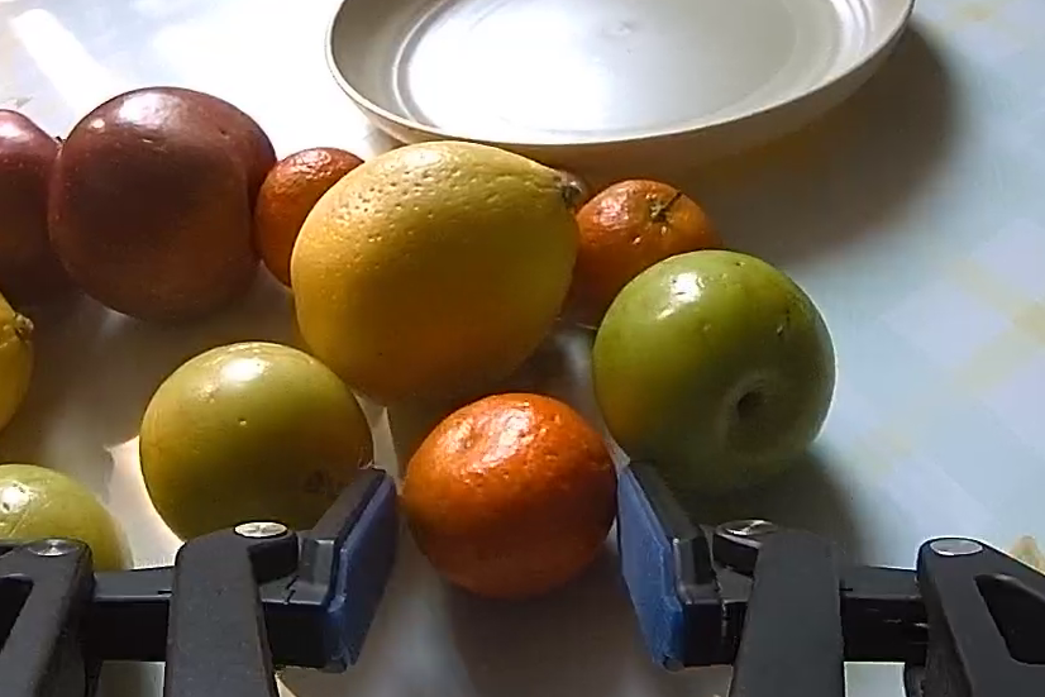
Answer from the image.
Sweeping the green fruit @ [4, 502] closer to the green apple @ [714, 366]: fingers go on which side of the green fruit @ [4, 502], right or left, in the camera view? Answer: Left
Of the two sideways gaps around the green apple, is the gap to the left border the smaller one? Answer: No
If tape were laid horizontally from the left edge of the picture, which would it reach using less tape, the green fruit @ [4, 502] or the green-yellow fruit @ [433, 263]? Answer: The green fruit
